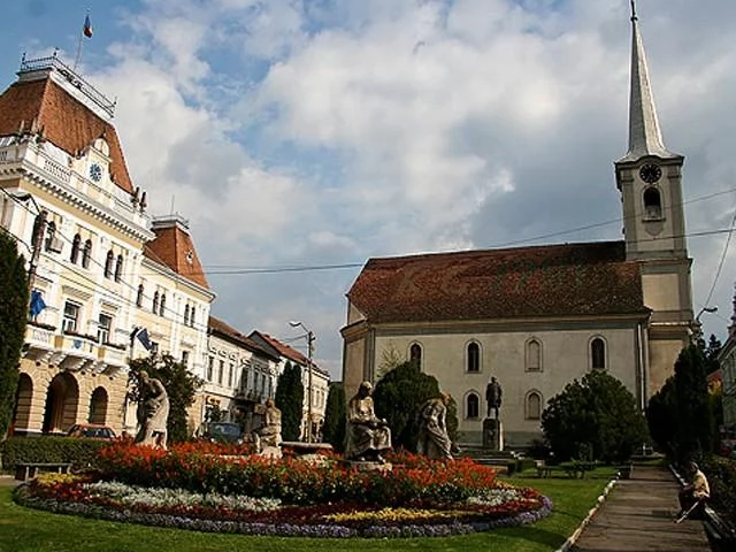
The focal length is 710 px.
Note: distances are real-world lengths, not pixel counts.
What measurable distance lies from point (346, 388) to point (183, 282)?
1893 cm

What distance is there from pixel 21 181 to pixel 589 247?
141 ft

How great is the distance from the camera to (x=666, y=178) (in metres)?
54.0

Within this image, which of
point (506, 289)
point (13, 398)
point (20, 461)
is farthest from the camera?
point (506, 289)

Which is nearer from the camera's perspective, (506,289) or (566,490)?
(566,490)

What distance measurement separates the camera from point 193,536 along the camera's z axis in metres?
10.7

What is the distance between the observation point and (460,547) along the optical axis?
10.5 meters

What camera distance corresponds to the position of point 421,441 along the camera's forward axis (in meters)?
19.2

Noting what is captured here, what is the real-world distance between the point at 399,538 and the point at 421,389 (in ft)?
82.1

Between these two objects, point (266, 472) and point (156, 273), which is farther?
point (156, 273)

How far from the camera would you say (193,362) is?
1914 inches

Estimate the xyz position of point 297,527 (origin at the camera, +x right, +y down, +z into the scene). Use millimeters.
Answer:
(-1122, 3988, 11195)

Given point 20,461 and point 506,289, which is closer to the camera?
point 20,461

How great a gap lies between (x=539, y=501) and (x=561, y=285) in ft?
134

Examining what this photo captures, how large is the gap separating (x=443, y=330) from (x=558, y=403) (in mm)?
20267

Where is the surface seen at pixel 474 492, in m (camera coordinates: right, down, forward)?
(2.15, 4.39, 14.28)

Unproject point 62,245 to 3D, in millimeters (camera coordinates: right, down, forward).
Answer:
(-14703, -1468, 33969)

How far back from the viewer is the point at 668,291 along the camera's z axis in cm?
5200

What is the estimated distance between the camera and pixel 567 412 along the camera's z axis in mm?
35281

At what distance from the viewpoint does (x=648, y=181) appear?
5453 centimetres

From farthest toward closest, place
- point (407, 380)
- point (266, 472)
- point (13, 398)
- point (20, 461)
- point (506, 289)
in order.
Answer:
point (506, 289) > point (407, 380) > point (20, 461) > point (13, 398) > point (266, 472)

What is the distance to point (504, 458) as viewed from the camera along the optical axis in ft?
117

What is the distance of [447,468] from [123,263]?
2947cm
